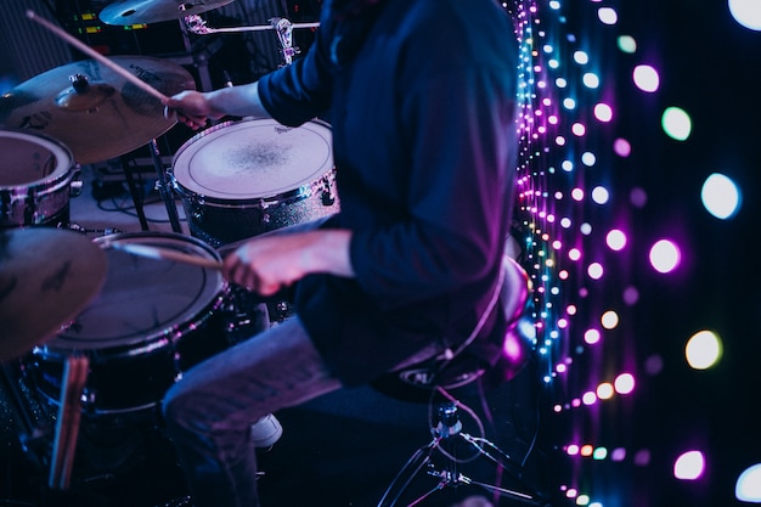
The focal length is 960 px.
In this picture, how far from the camera is the snare drum head at pixel (144, 296)? A rough figure will do. Write numbers in words.
Answer: One hundred seventy-five centimetres.
Give me the longest visible dimension of the snare drum head at pixel (144, 296). A rough figure will do. Write numbers in words.
Answer: Thirty-five centimetres.
how far the wooden drumstick at pixel (99, 57) from the snare drum head at pixel (144, 296)
A rough figure will do. Write numbers in words.
Answer: Forty-three centimetres.
What is the true length of the drum rim at pixel (249, 200), not its size in pixels? A rough figure will do. Write numbers in words.
Answer: Thirty-seven centimetres.
Please tell me the depth of the wooden drumstick at pixel (99, 57) as seen from the camera. A rough figure will do. Write numbers in words.
Answer: One hundred sixty-nine centimetres.
